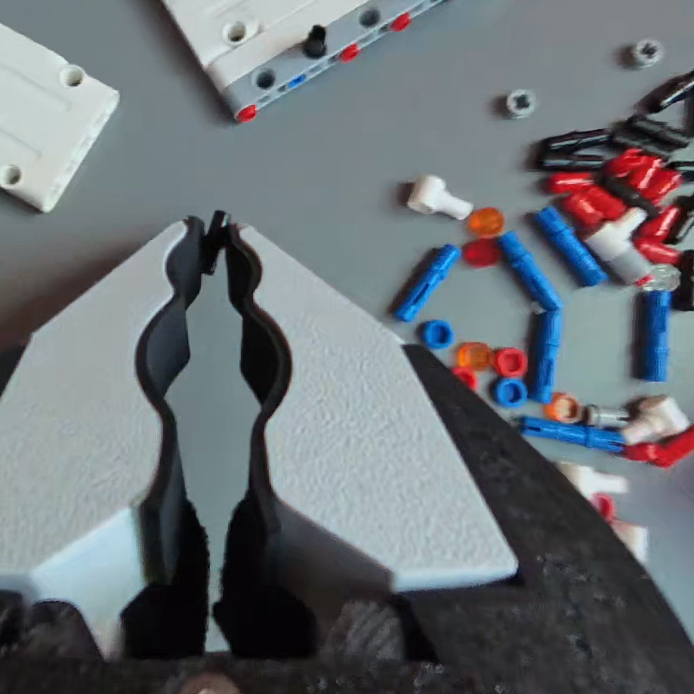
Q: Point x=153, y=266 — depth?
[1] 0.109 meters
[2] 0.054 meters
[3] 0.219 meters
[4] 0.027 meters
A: 1
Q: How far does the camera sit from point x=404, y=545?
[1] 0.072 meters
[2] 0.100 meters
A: 1
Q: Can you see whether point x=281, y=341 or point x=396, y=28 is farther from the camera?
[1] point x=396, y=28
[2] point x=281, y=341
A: 1
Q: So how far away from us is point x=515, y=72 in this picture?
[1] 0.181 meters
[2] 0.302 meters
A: 1
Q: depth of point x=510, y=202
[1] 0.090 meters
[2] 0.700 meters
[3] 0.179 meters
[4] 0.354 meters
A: 3
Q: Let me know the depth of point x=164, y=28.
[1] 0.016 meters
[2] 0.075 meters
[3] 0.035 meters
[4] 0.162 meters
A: 4
